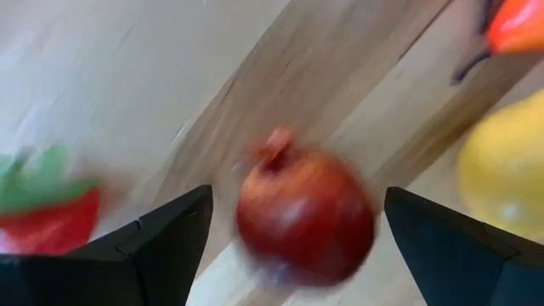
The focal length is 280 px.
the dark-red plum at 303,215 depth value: 7.8 centimetres.
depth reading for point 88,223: 9.7 centimetres.
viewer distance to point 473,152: 9.8 centimetres.
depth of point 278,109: 10.4 centimetres.
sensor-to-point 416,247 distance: 8.5 centimetres.
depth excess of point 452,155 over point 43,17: 3.1 centimetres.
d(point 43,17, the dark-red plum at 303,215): 10.2 centimetres.
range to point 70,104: 9.6 centimetres.
